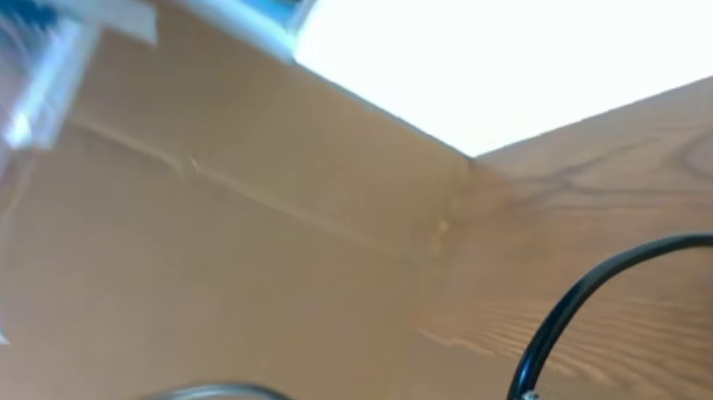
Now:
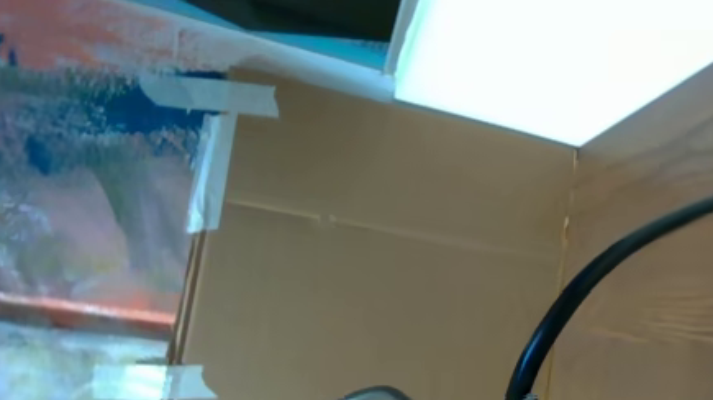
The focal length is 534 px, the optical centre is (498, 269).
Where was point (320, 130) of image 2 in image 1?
[201, 71]
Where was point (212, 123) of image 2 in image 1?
[68, 28]
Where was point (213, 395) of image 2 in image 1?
[3, 340]
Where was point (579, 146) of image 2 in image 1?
[472, 157]
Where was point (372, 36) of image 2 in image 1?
out of view
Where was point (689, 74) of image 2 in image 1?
[582, 116]
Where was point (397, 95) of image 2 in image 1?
[297, 58]
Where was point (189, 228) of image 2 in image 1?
[9, 138]
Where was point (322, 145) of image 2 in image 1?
[200, 87]
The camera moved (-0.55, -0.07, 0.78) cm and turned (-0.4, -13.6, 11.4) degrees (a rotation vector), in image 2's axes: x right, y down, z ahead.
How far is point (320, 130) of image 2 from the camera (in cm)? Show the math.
Same point in image 1: (201, 71)
Lens distortion: small
Corrected for the turn = (201, 71) rotated by (0.4, 13.6, -11.4) degrees = (320, 132)
Shift in y = 132 - 130 = 2 px, too small to triangulate
Depth ≈ 86.4 cm
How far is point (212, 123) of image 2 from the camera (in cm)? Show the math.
Same point in image 1: (68, 28)
Lens distortion: small
Corrected for the turn = (68, 28) rotated by (0.4, 13.6, -11.4) degrees = (213, 125)
Shift in y = 125 - 123 = 2 px, too small to triangulate
Depth ≈ 82.0 cm
